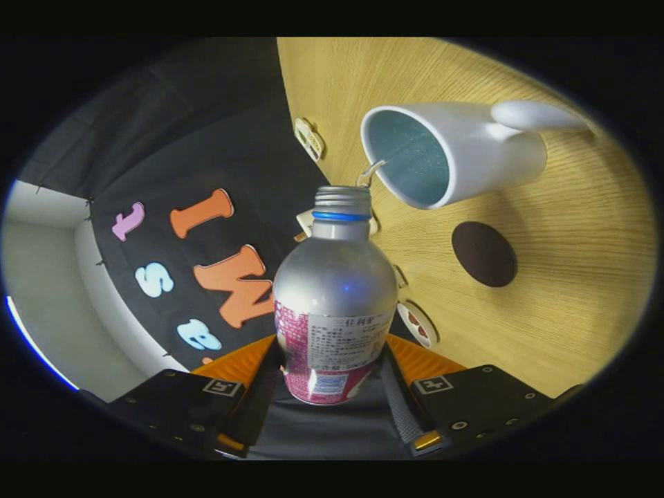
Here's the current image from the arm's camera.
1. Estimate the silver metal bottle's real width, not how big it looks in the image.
6.0 cm.
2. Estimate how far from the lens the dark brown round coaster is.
22.5 cm.
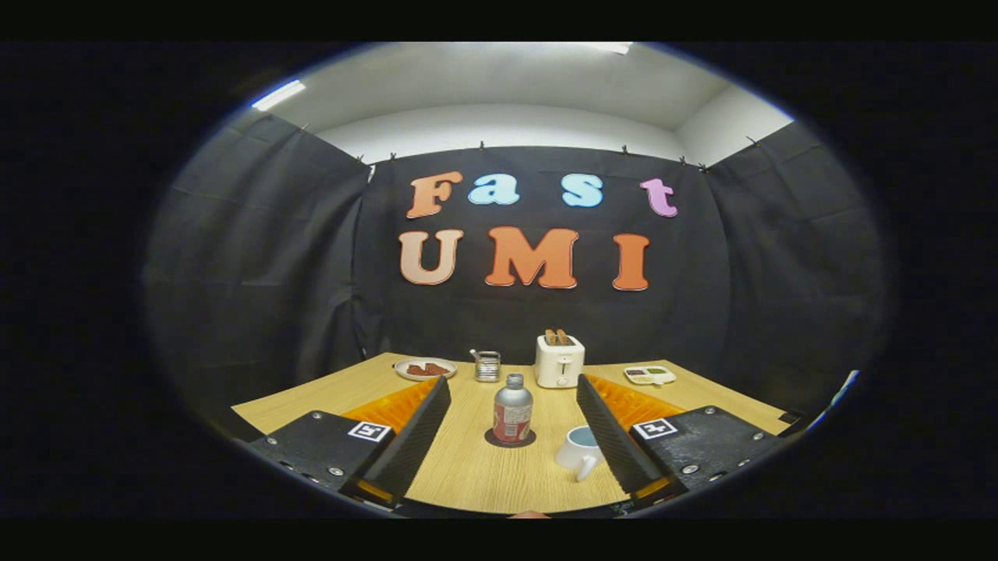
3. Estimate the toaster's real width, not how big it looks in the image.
14.3 cm.
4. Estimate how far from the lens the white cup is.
31.2 cm.
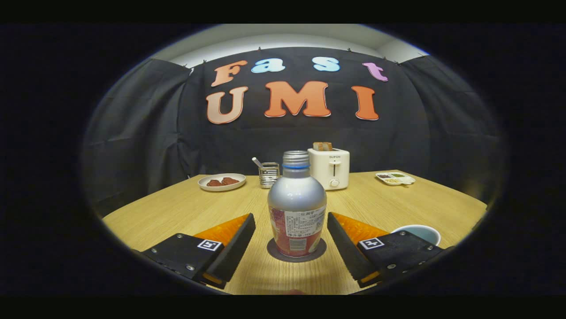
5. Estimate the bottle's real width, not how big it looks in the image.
6.9 cm.
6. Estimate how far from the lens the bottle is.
15.6 cm.
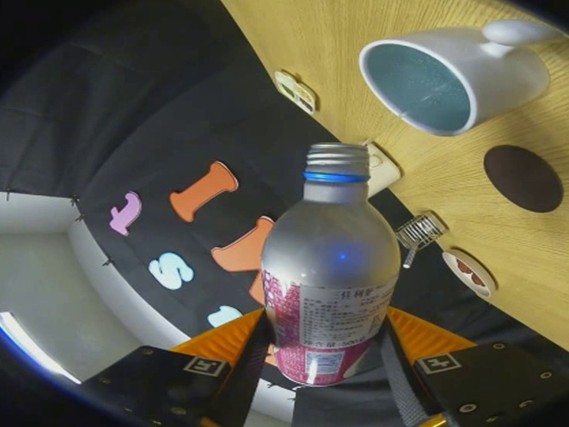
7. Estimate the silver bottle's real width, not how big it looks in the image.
6.1 cm.
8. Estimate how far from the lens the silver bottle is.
9.6 cm.
